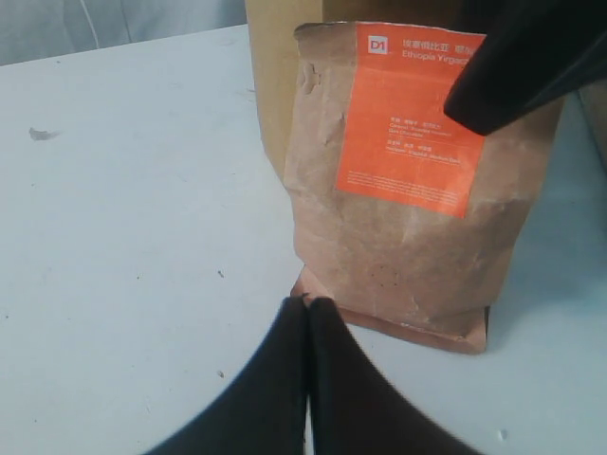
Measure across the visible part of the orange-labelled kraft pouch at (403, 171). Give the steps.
Actual size ≈ 18.1 cm
Edges: (368, 326), (437, 29)
Size in pixels = √((437 − 368)² + (326 − 29)²) = 305 px
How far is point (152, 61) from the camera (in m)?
0.658
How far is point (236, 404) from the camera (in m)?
0.072
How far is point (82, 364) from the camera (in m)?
0.290
